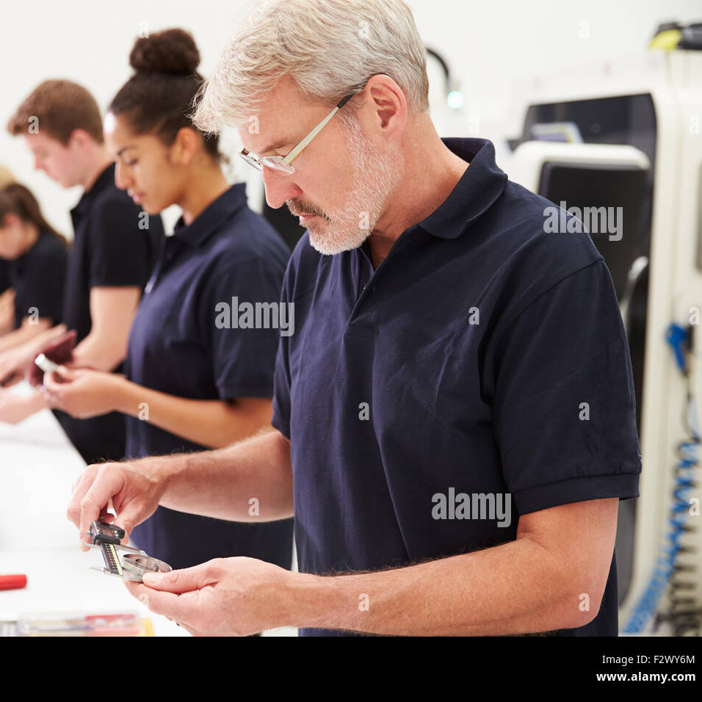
**please estimate depth for the eyeglasses
Round it.**
1.6m

**quick check: the man's short sleeve at (566, 397) or the coiled blue hose closer to cam?**
the man's short sleeve

**At what distance from the camera does the point at (678, 293) appear? Round it.**
2.8m

**How far into the scene is the point at (225, 324), counting from the camera? Round it.**
2.1m

